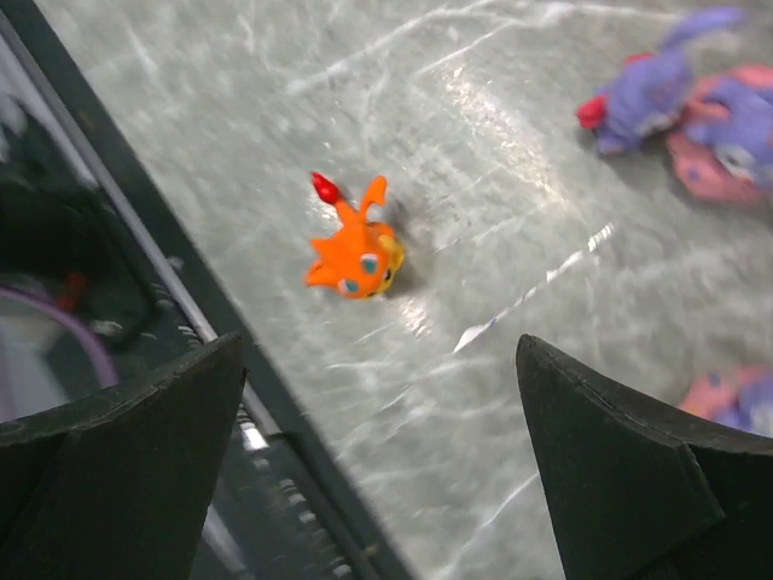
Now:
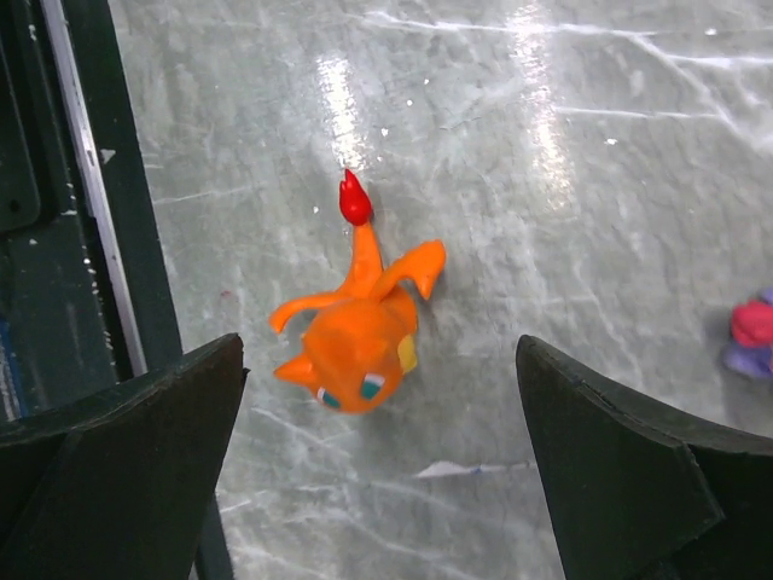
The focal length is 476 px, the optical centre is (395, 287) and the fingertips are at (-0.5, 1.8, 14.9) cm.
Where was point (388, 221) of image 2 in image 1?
[354, 193]
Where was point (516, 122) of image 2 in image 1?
[398, 94]
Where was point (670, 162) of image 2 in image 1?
[497, 62]
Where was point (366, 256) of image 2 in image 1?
[348, 219]
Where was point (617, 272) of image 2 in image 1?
[505, 141]
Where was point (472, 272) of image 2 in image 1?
[419, 194]
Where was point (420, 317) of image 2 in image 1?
[399, 236]
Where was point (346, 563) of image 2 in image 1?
[442, 447]
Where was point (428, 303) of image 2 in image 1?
[401, 226]
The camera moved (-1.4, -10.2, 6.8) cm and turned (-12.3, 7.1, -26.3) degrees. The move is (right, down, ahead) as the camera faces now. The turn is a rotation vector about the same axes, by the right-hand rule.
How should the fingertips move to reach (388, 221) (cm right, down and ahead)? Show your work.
Match in image 1: (354, 193)
Lens distortion: small
Corrected for the turn = (354, 193) rotated by (12.3, -7.1, 26.3) degrees = (365, 58)
Shift in y = 58 - 221 = -163 px
Pixels from centre = 58 - 287 = -229 px
Depth = (focal length * move down - pixels from centre * move ahead) / shift = (476 * (-10.2) - (-229) * 6.8) / (-163) = (-4855.2 - (-1557.2)) / (-163) = -3298 / (-163) = 20.2 cm
Right of the camera = (x - centre x) * depth / focal length = (388 - 395) * 20.2 / 476 = -0.3 cm
Down from the camera = (y - centre y) * depth / focal length = (221 - 287) * 20.2 / 476 = -2.8 cm
From the fingertips = (right, down, depth) - fingertips = (-0.3, -2.8, 20.2) - (-0.5, 1.8, 14.9) = (0.2, -4.6, 5.3) cm
Between the fingers? no
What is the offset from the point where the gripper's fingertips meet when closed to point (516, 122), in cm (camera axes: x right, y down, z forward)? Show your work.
Match in image 1: (398, 94)
Lens distortion: small
Corrected for the turn = (398, 94) rotated by (12.3, -7.1, 26.3) degrees = (458, -23)
Shift in y = -23 - 122 = -145 px
Pixels from centre = -23 - 287 = -310 px
Depth = (focal length * move down - pixels from centre * move ahead) / shift = (476 * (-10.2) - (-310) * 6.8) / (-145) = (-4855.2 - (-2108)) / (-145) = -2747.2 / (-145) = 18.9 cm
Right of the camera = (x - centre x) * depth / focal length = (516 - 395) * 18.9 / 476 = 4.8 cm
Down from the camera = (y - centre y) * depth / focal length = (122 - 287) * 18.9 / 476 = -6.6 cm
From the fingertips = (right, down, depth) - fingertips = (4.8, -6.6, 18.9) - (-0.5, 1.8, 14.9) = (5.3, -8.4, 4.0) cm
Between the fingers? no
